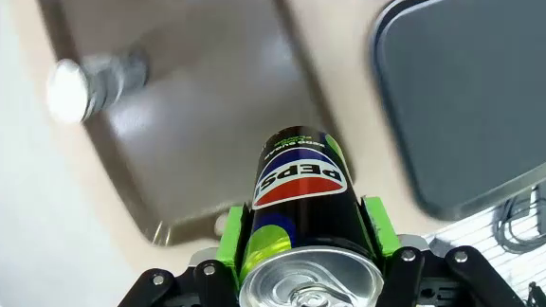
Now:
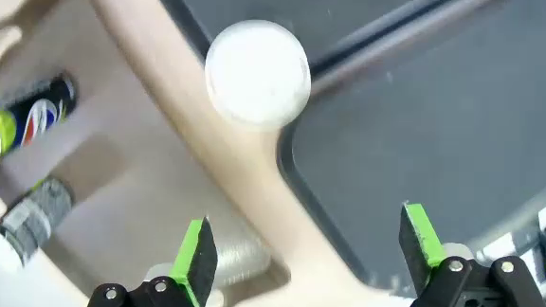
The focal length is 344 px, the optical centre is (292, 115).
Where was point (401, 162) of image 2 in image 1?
[467, 74]
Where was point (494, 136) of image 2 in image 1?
[541, 70]
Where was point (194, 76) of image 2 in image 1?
out of view
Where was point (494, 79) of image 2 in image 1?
[542, 18]
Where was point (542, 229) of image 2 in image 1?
out of view
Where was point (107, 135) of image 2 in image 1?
[208, 9]
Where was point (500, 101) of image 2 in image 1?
out of view
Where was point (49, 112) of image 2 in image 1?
out of view
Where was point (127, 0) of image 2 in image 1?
out of view
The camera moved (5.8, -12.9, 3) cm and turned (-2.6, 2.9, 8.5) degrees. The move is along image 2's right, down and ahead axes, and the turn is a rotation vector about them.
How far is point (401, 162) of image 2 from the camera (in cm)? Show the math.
Match in image 1: (467, 74)
Lens distortion: too large to triangulate
Estimated depth ≈ 30.9 cm
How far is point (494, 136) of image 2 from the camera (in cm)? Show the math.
Match in image 1: (541, 70)
Lens distortion: too large to triangulate
Estimated depth ≈ 30.0 cm
